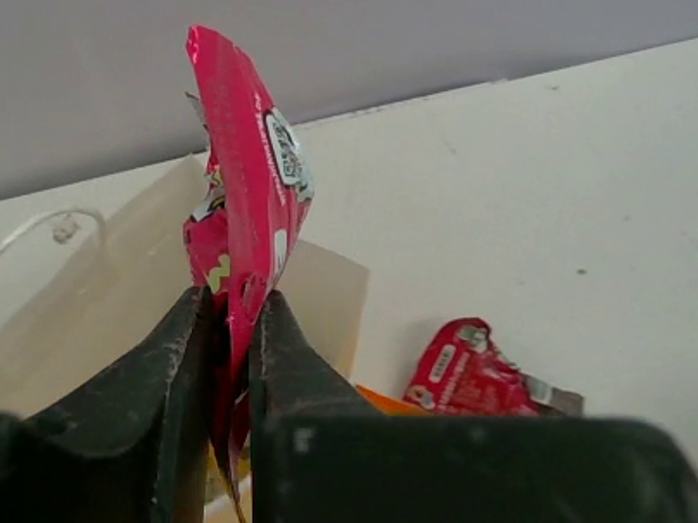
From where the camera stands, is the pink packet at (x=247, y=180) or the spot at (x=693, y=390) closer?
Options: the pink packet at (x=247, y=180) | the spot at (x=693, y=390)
the pink packet at (x=247, y=180)
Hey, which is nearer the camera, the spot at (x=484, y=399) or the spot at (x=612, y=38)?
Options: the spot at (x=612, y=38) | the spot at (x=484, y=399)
the spot at (x=484, y=399)
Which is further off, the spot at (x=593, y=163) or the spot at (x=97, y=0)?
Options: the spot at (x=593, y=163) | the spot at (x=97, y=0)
the spot at (x=593, y=163)
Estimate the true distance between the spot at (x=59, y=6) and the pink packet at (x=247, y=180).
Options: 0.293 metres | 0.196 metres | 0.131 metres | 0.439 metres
0.439 metres
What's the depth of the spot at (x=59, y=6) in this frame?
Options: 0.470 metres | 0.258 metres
0.470 metres
